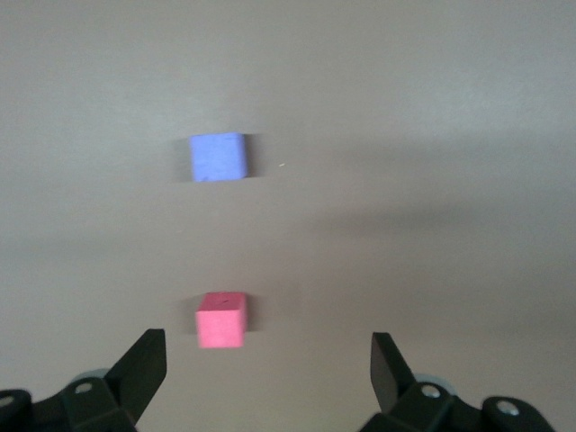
Prompt: Does the purple cube at (218, 157) need to move down or up in the image so that it reaches the pinkish-red cube at (222, 320)?
A: down B: up
Response: A: down

Prompt: Along the horizontal axis, is the end effector right of the pinkish-red cube at (222, 320)?
A: Yes B: No
Response: A: Yes

Prompt: Is the tool center point of the end effector to the right of the purple cube at (218, 157)?
A: Yes B: No
Response: A: Yes

